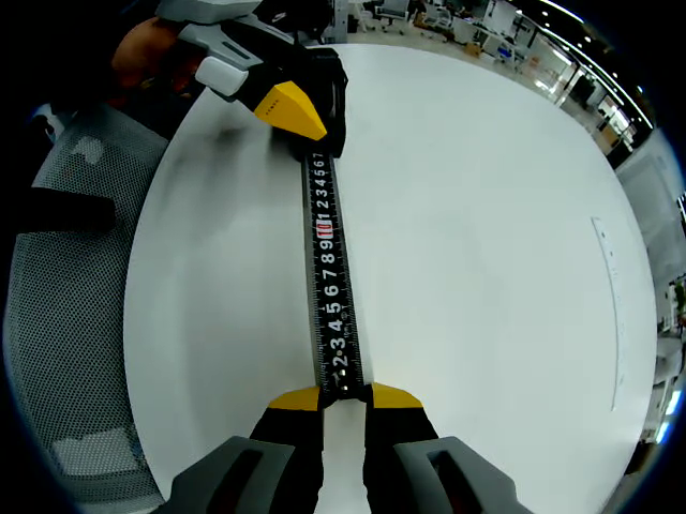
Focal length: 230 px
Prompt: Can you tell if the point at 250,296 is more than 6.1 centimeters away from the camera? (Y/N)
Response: Y

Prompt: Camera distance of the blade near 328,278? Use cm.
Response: 12.3 centimeters

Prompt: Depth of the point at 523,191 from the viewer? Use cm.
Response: 16.5 centimeters

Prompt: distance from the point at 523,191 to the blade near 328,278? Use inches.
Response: 8.2 inches

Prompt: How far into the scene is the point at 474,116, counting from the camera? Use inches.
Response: 7.5 inches

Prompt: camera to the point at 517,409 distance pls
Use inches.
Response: 4.6 inches

